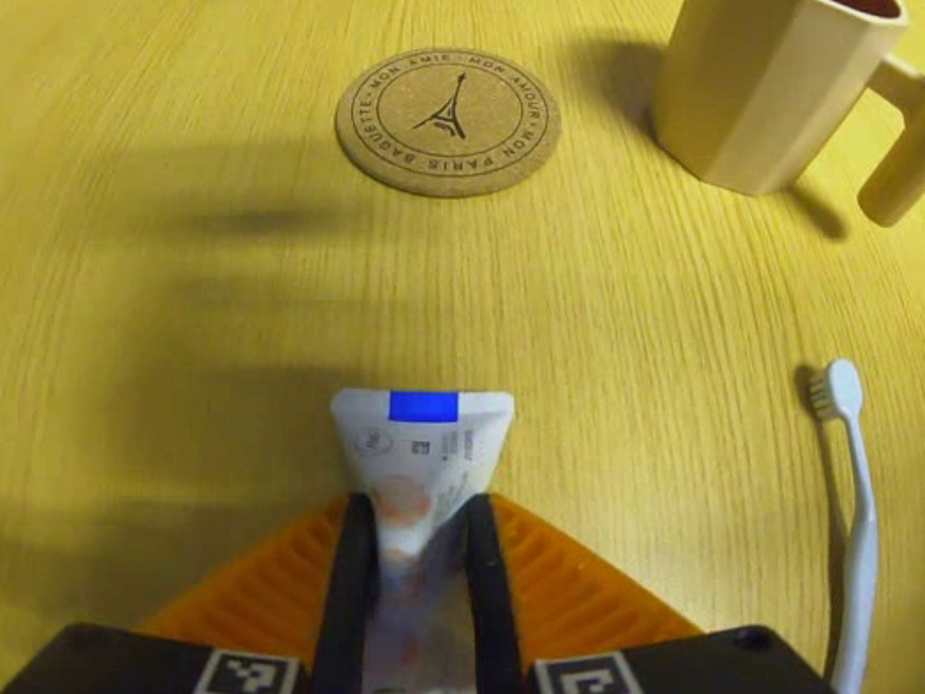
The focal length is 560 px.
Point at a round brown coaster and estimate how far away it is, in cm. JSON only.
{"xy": [447, 122], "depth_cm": 21.7}
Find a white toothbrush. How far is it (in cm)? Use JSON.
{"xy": [839, 392], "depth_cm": 14.6}
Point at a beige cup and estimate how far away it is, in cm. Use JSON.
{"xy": [791, 22], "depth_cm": 12.7}
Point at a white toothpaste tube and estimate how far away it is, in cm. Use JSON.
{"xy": [422, 437], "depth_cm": 12.8}
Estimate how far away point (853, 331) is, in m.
0.17
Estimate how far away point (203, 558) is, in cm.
13.5
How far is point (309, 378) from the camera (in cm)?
16.5
